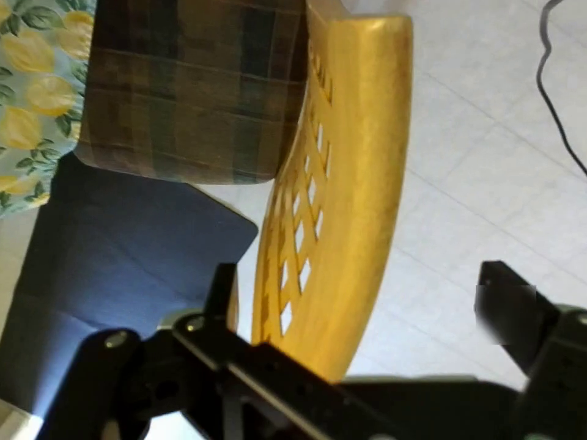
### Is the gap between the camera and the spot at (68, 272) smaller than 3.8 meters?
yep

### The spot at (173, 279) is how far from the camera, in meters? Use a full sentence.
The spot at (173, 279) appears at a camera distance of 1.672 meters.

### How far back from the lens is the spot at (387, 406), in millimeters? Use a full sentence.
The spot at (387, 406) has a depth from the camera of 89 millimeters.

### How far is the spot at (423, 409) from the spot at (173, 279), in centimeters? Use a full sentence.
Going straight from the spot at (423, 409) to the spot at (173, 279) covers 166.4 centimeters.

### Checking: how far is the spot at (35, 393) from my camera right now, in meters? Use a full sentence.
The estimated depth of the spot at (35, 393) from the camera is 2.310 meters.

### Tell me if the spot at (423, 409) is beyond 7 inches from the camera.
nope

